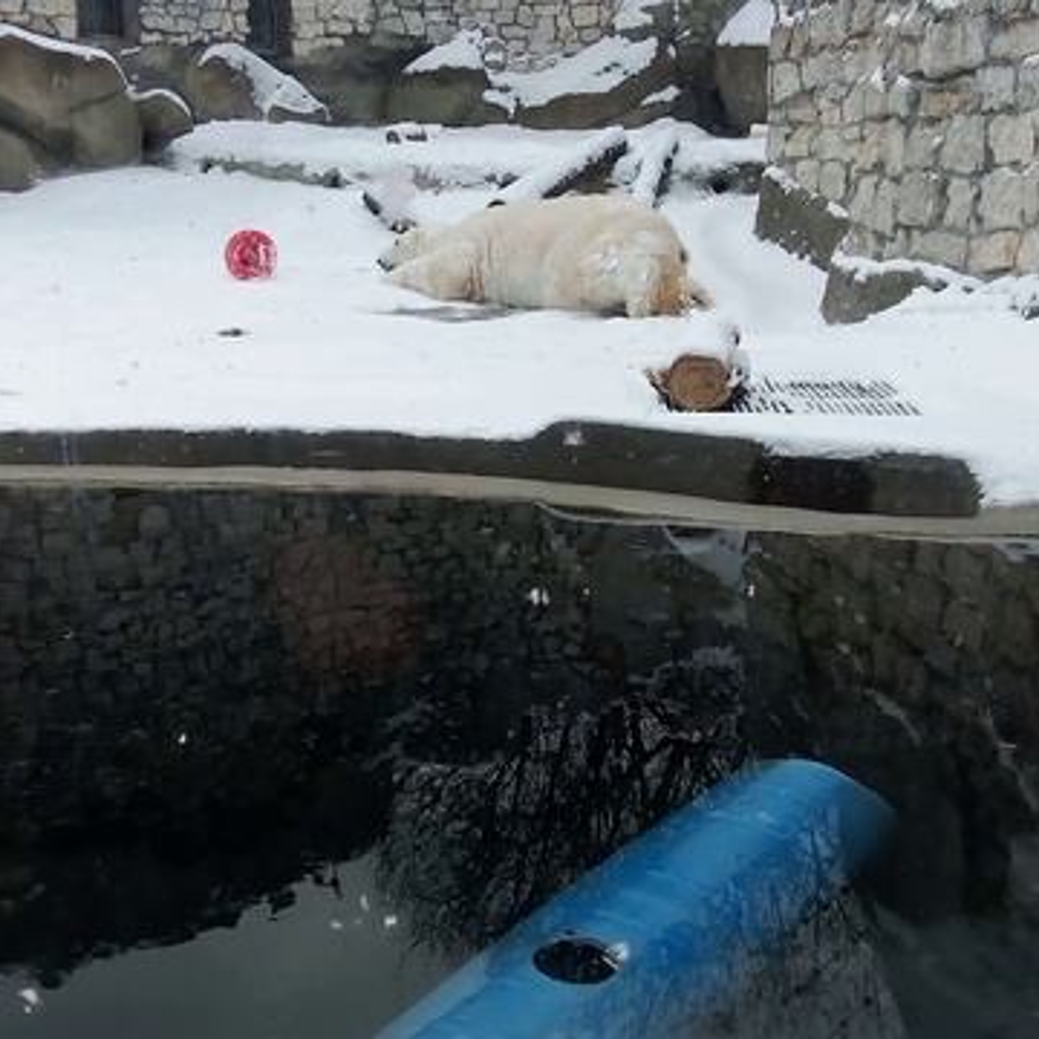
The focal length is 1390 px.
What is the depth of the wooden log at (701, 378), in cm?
493.4
